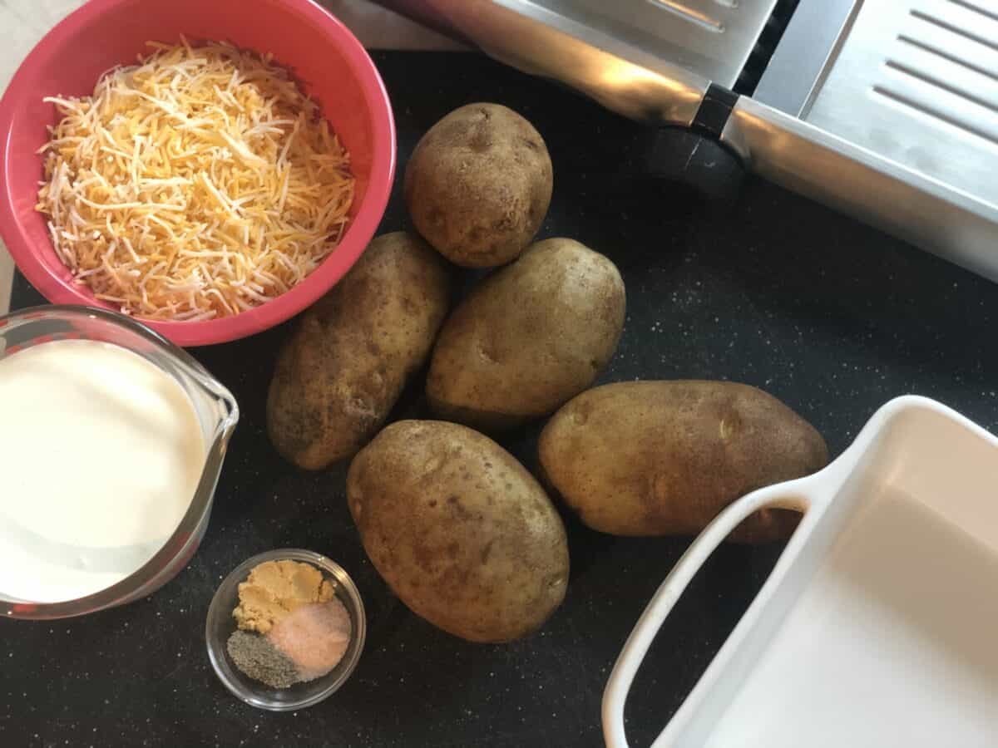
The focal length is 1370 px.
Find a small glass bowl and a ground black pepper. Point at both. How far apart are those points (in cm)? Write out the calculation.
Small glass bowl: at (226, 627), depth ≈ 65.4 cm
Ground black pepper: at (261, 660), depth ≈ 64.3 cm
Offset across the image ≈ 2.3 cm
Depth offset = 65.4 - 64.3 = 1.1 cm
Total distance = √(offset across the image² + depth offset²) = √(2.3² + 1.1²) = 2.5 cm
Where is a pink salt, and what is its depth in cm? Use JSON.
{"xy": [313, 637], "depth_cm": 64.2}
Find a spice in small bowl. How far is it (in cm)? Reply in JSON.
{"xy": [285, 629], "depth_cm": 64.5}
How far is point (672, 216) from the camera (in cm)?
68.6
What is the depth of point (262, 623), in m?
0.644
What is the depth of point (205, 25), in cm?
64.1
